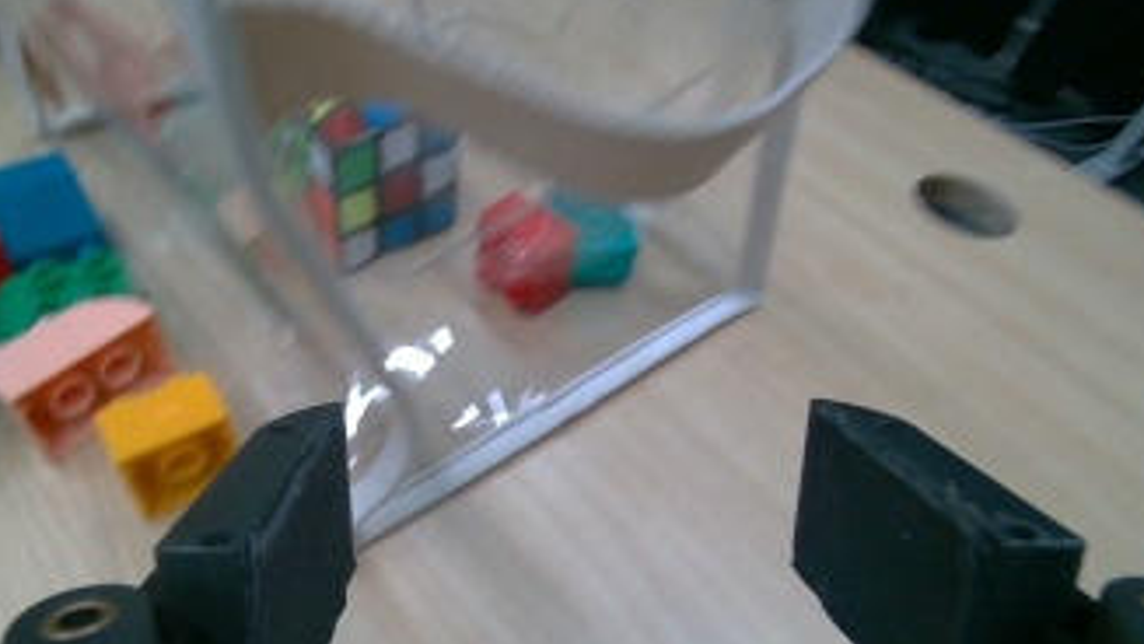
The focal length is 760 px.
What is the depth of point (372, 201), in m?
0.28
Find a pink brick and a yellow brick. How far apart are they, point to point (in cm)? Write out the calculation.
Pink brick: at (75, 365), depth ≈ 22.2 cm
Yellow brick: at (169, 439), depth ≈ 20.4 cm
Difference across the image ≈ 4.1 cm
Depth difference = 22.2 - 20.4 = 1.8 cm
Total distance = sqrt(difference across the image^2 + depth difference^2) = sqrt(4.1^2 + 1.8^2) = 4.5 cm
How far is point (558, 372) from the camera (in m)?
0.27
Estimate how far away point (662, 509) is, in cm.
24.5
